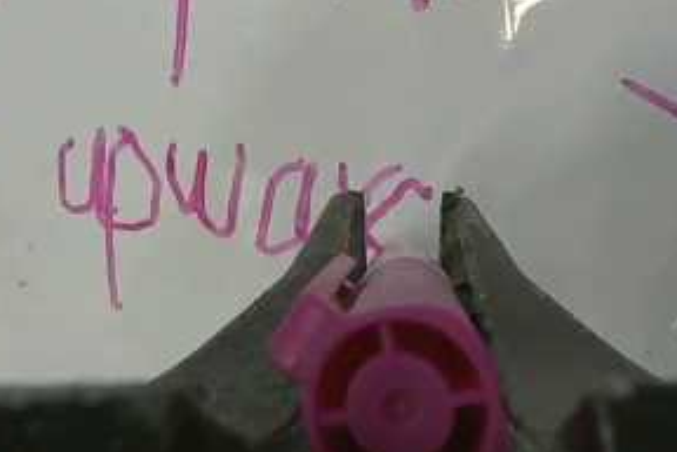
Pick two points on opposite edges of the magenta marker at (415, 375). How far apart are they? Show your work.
Actual size ≈ 1.5 cm
Endpoints: (303, 420), (487, 347)
Size in pixels = sqrt((487 - 303)^2 + (420 - 347)^2) = 198 px
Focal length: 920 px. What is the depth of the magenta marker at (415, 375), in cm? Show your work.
Depth = focal length * actual size / size in pixels = 920 * 1.5 / 198 = 7.0 cm
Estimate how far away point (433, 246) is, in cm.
21.5
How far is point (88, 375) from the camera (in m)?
0.276
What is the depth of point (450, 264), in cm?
11.6
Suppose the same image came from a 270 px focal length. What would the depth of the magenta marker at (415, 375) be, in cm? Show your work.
Depth = focal length * actual size / size in pixels = 270 * 1.5 / 198 = 2.0 cm
